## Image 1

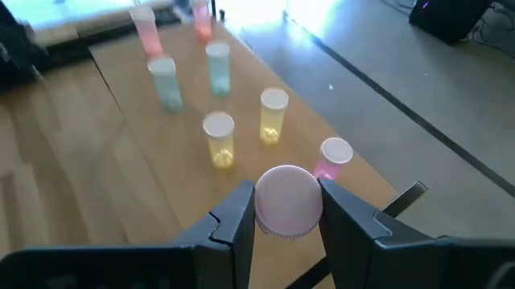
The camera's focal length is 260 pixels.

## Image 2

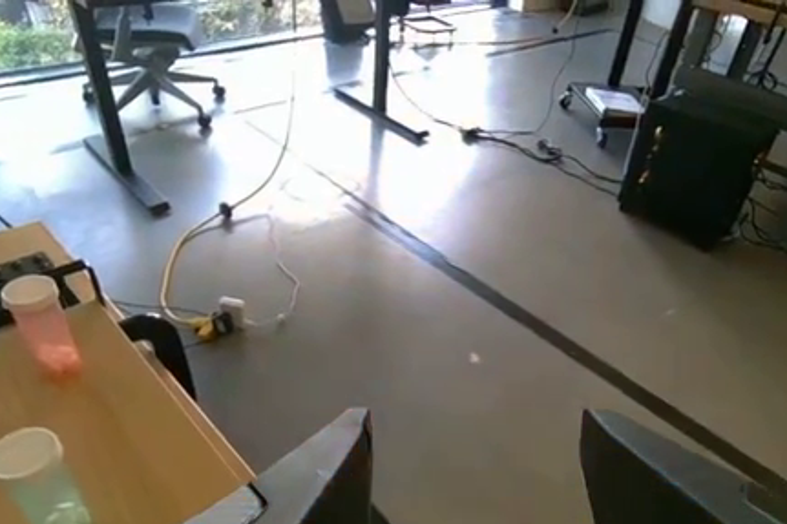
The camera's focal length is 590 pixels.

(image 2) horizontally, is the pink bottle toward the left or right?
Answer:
left
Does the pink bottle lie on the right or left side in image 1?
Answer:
right
